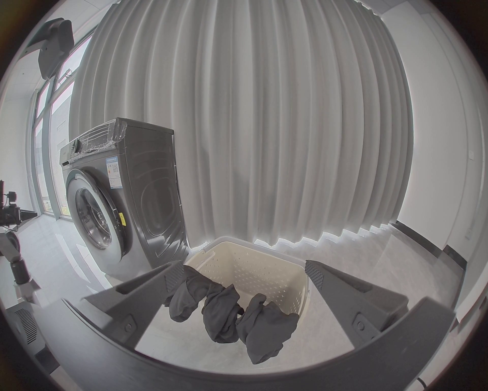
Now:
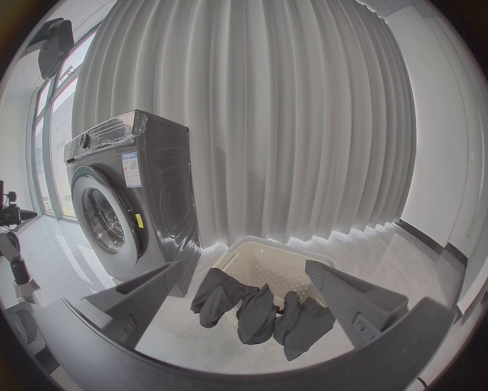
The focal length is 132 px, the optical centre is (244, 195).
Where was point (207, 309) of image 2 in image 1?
[174, 304]
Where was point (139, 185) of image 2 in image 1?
[121, 186]
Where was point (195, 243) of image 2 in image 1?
[182, 242]
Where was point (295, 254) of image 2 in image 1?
[271, 257]
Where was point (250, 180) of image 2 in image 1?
[236, 181]
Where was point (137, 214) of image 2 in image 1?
[120, 213]
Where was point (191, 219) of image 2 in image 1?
[177, 218]
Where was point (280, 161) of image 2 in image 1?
[265, 161]
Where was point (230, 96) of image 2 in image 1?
[213, 98]
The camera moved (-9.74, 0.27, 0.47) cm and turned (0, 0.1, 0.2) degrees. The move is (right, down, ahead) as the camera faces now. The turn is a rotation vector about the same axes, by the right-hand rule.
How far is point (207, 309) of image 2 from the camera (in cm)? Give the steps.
Match in image 1: (174, 304)
Lens distortion: too large to triangulate
Depth ≈ 27.3 cm
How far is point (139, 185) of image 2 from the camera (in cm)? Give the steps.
Match in image 1: (121, 186)
Lens distortion: too large to triangulate
Depth ≈ 34.6 cm
